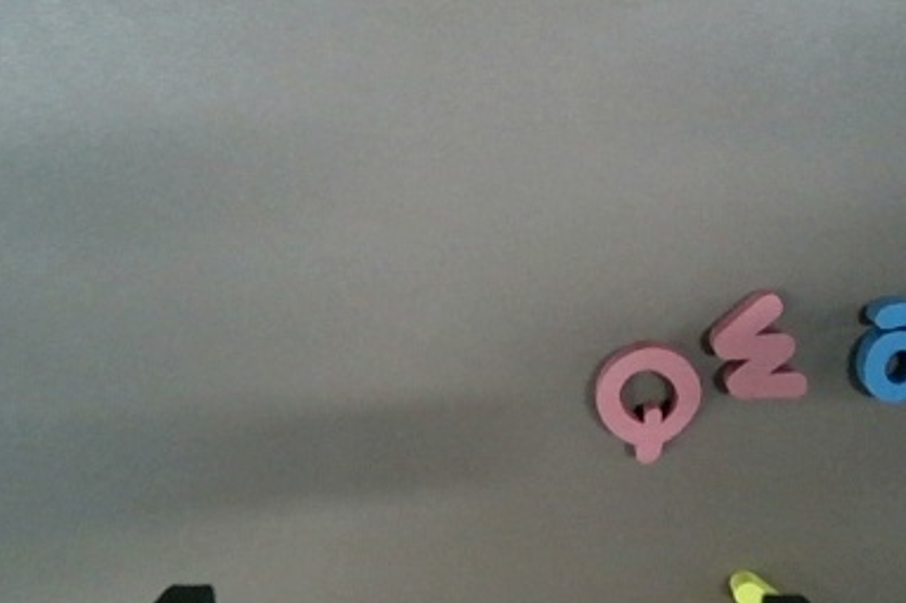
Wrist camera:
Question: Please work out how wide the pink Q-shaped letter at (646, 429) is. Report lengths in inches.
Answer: 1.3 in.

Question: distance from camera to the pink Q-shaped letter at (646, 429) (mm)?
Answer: 290 mm.

